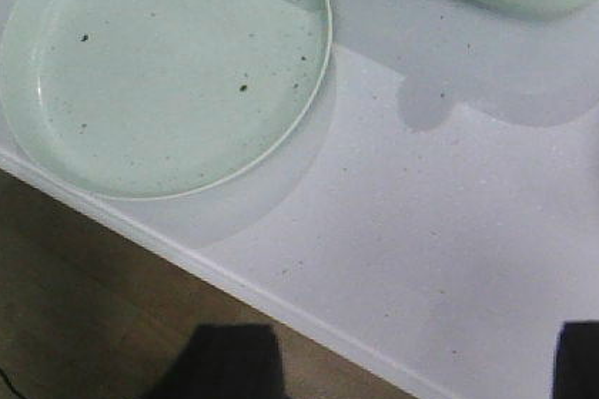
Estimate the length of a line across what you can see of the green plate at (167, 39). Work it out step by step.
Real size ≈ 18.2 cm
Opposite edges: (0, 47), (328, 47)
Size in pixels = 328 − 0 = 328 px
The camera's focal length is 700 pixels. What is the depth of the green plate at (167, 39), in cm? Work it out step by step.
Distance = focal length × real size ÷ size in pixels = 700 × 18.2 ÷ 328 = 38.8 cm
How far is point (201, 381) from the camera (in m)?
0.095
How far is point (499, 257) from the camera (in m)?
0.349
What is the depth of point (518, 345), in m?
0.335
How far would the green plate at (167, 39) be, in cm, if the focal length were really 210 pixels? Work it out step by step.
Distance = focal length × real size ÷ size in pixels = 210 × 18.2 ÷ 328 = 11.7 cm
